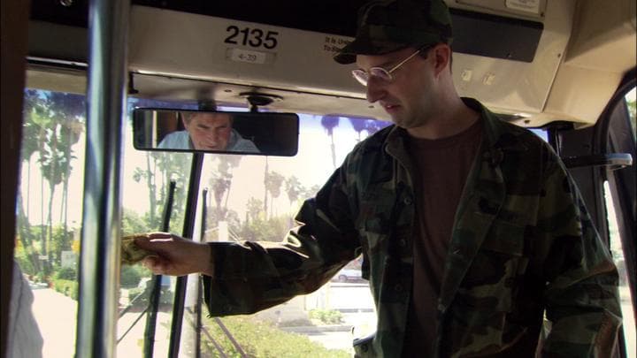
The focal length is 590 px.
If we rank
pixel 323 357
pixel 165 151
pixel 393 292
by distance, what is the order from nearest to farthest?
pixel 393 292 → pixel 165 151 → pixel 323 357

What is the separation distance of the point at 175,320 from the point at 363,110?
1.31 m

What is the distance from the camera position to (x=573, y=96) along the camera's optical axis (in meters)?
2.79

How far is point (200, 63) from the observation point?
2.21m

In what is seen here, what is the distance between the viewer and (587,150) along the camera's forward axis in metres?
2.91

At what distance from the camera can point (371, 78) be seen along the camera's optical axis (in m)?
1.98

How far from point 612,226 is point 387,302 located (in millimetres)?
1577

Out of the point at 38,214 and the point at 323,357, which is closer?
the point at 38,214

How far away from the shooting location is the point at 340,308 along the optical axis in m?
2.87

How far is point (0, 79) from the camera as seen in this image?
1.96 ft

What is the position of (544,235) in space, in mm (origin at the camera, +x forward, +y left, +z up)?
(1864, -718, -180)

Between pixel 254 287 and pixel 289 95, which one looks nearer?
pixel 254 287

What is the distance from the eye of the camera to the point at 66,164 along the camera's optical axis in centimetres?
226

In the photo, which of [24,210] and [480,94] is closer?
[24,210]

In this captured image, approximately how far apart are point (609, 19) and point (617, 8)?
0.15ft

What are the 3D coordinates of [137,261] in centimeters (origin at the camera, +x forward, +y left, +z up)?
(169, 52, -24)

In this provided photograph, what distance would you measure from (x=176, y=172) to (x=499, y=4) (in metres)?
1.59

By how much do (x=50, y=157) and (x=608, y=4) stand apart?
2.29 m

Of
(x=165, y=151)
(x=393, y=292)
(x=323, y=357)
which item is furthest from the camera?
(x=323, y=357)

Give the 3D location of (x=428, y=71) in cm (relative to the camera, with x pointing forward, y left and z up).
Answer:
(199, -37, 37)

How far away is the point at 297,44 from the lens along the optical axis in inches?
92.1

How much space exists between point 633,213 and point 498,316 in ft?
4.66

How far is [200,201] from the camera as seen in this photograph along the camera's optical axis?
2699 millimetres
